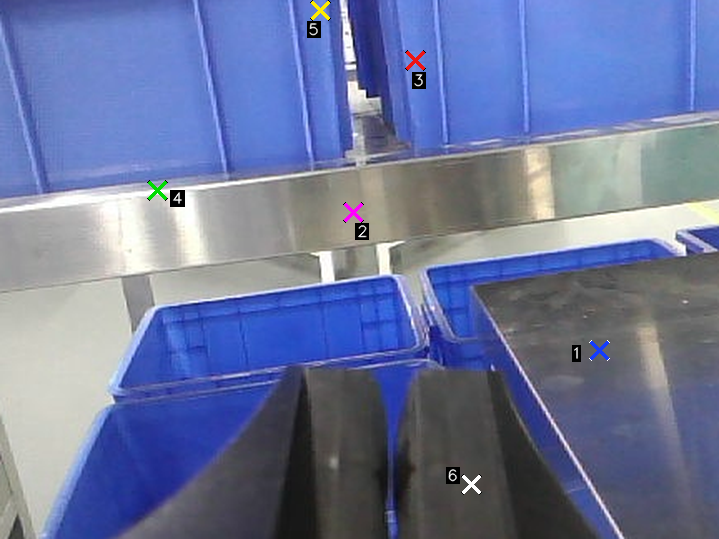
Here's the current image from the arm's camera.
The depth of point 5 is 0.59 m.
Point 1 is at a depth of 0.50 m.
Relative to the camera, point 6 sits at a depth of 0.09 m.
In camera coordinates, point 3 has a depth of 0.62 m.
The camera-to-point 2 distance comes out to 0.59 m.
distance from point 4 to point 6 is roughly 0.52 m
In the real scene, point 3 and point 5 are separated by 0.08 m, point to point.
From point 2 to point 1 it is 0.20 m.
